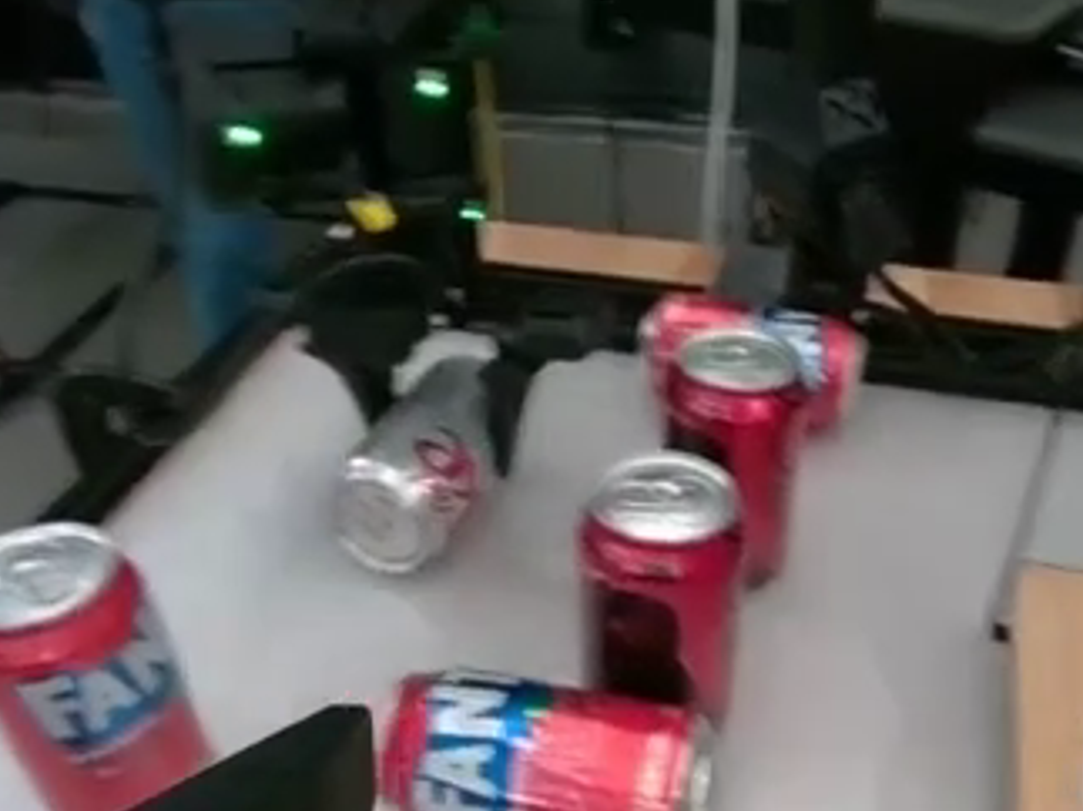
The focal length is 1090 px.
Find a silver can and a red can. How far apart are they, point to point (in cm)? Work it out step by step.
Silver can: pixel (417, 480), depth ~ 52.3 cm
Red can: pixel (51, 621), depth ~ 35.6 cm
Difference across the image ~ 10.7 cm
Depth difference = 52.3 - 35.6 = 16.7 cm
Straight-line distance = sqrt(difference across the image**2 + depth difference**2) = sqrt(10.7**2 + 16.7**2) = 19.8 cm
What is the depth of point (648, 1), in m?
0.989
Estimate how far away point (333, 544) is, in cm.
56.9
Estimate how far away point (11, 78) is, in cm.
338.9
